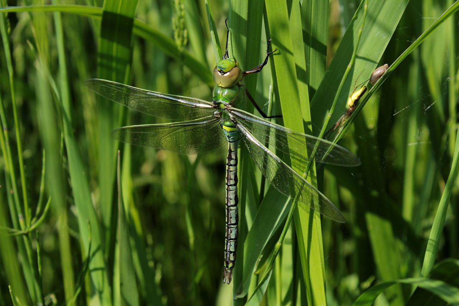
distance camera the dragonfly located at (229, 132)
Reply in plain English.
It's about 14.3 centimetres away.

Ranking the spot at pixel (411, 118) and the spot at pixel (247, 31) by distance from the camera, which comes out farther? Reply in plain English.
The spot at pixel (411, 118) is further.

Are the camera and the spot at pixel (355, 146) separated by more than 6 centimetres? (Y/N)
Y

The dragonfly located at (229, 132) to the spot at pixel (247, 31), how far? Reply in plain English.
Best guess: 3.9 centimetres.

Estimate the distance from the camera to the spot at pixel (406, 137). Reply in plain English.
Estimated at 15.2 centimetres.

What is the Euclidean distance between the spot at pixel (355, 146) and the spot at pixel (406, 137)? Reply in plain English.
Best guess: 2.2 centimetres.

